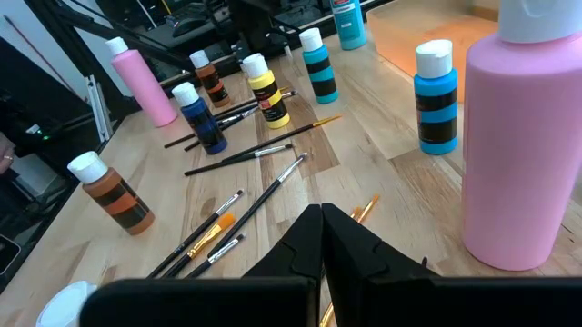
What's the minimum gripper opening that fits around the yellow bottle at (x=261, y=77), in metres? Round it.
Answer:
0.03
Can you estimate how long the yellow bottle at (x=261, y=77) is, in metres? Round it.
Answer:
0.10
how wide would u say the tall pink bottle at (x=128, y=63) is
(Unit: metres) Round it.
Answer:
0.05
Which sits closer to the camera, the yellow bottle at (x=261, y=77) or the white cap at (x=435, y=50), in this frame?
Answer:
white cap
